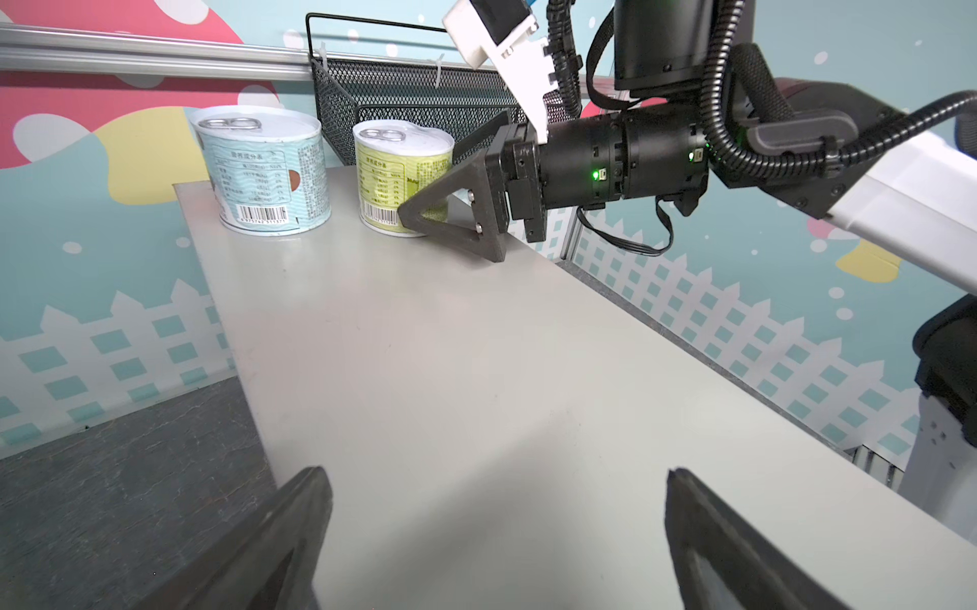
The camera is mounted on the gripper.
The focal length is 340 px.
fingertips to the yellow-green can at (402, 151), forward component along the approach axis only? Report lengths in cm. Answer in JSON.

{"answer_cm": 18.9}

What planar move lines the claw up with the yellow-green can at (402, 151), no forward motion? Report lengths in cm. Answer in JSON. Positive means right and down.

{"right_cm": -6.1, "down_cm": -6.5}

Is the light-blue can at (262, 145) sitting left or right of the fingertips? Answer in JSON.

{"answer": "left"}

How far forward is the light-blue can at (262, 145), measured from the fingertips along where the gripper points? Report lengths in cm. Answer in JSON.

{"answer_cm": 16.7}

